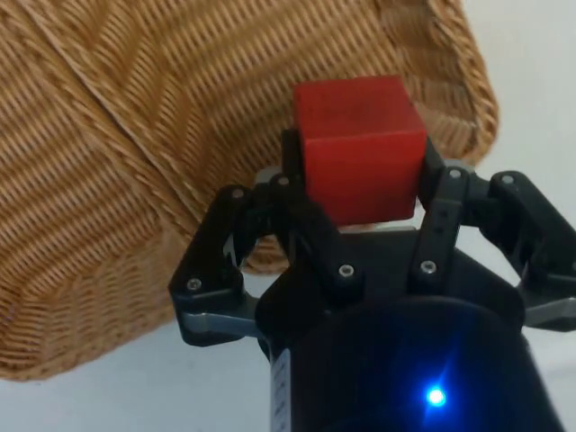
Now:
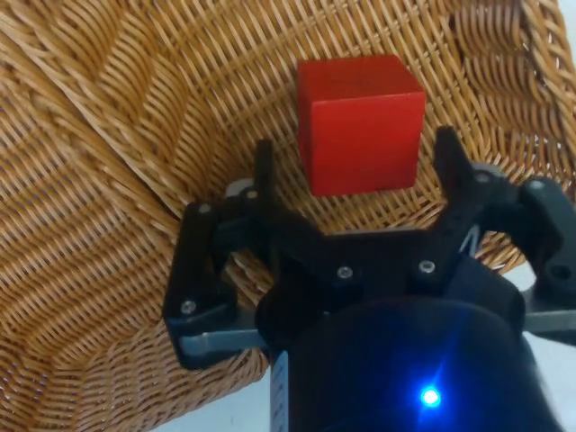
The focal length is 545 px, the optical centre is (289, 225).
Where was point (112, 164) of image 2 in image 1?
[73, 85]
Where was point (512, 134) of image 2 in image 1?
[425, 82]
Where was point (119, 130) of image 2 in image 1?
[78, 55]
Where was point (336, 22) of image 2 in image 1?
out of view
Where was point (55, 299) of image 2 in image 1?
[25, 231]
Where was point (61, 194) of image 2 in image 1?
[31, 129]
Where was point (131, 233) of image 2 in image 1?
[94, 168]
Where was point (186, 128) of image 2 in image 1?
[140, 64]
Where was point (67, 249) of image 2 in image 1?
[36, 182]
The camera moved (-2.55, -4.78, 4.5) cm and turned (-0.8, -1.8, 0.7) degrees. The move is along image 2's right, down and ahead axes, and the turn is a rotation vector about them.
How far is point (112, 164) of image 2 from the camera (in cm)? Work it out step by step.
Match in image 1: (73, 85)
Lens distortion: small
With the camera's turn undone = (73, 85) rotated by (0.8, 1.8, -0.7) degrees = (90, 81)
Disparity in y = 81 − 164 = -83 px
Pixels from centre = 81 − 225 = -144 px
Depth = (focal length × move down − pixels from centre × move ahead) ÷ disparity = (545 × (-4.78) − (-144) × 4.5) ÷ (-83) = (-2605.1 − (-648)) ÷ (-83) = -1957.1 ÷ (-83) = 23.6 cm
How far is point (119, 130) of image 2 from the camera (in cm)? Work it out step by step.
Match in image 1: (78, 55)
Lens distortion: small
With the camera's turn undone = (78, 55) rotated by (0.8, 1.8, -0.7) degrees = (94, 51)
Disparity in y = 51 − 130 = -79 px
Pixels from centre = 51 − 225 = -174 px
Depth = (focal length × move down − pixels from centre × move ahead) ÷ disparity = (545 × (-4.78) − (-174) × 4.5) ÷ (-79) = (-2605.1 − (-783)) ÷ (-79) = -1822.1 ÷ (-79) = 23.1 cm
